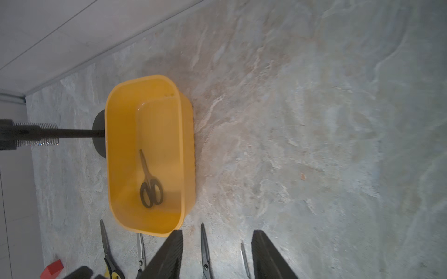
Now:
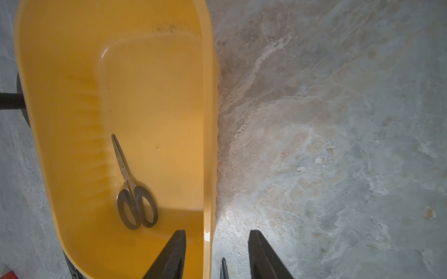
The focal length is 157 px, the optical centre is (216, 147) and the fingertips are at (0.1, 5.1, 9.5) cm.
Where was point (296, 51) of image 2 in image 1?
[227, 101]
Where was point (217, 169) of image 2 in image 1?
[195, 164]
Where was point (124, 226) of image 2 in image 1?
[143, 206]
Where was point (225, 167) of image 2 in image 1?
[199, 162]
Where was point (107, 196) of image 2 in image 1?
[135, 187]
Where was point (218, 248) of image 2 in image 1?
[199, 216]
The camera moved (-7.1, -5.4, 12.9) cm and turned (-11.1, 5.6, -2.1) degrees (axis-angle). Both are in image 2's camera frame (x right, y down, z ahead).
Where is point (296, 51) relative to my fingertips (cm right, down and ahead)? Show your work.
Match in image 1: (227, 101)
Lens distortion: small
With the camera's turn undone = (227, 101) rotated by (11.1, -5.6, 2.1) degrees = (214, 66)
Shift in x = 214 - 296 = -82 px
Pixels from centre = 214 - 216 = -2 px
Depth = (focal length * move right - pixels from centre * move ahead) / shift = (157 * (-7.1) - (-2) * 12.9) / (-82) = (-1114.7 - (-25.8)) / (-82) = -1088.9 / (-82) = 13.3 cm
Right of the camera ≈ 6.8 cm
Down from the camera ≈ -7.6 cm
Offset = (right, down, depth) - fingertips = (6.8, -7.6, 13.3) - (0.1, 5.1, 9.5) = (6.7, -12.7, 3.8) cm
Between the fingers? no
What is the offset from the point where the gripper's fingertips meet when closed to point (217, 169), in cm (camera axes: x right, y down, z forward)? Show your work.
Match in image 1: (195, 164)
Lens distortion: small
With the camera's turn undone = (195, 164) rotated by (11.1, -5.6, 2.1) degrees = (179, 132)
Shift in x = 179 - 217 = -38 px
Pixels from centre = 179 - 216 = -37 px
Depth = (focal length * move right - pixels from centre * move ahead) / shift = (157 * (-7.1) - (-37) * 12.9) / (-38) = (-1114.7 - (-477.3)) / (-38) = -637.4 / (-38) = 16.8 cm
Right of the camera = (x - centre x) * depth / focal length = (217 - 216) * 16.8 / 157 = 0.1 cm
Down from the camera = (y - centre y) * depth / focal length = (169 - 147) * 16.8 / 157 = 2.4 cm
Offset = (right, down, depth) - fingertips = (0.1, 2.4, 16.8) - (0.1, 5.1, 9.5) = (0.0, -2.7, 7.3) cm
Between the fingers? no
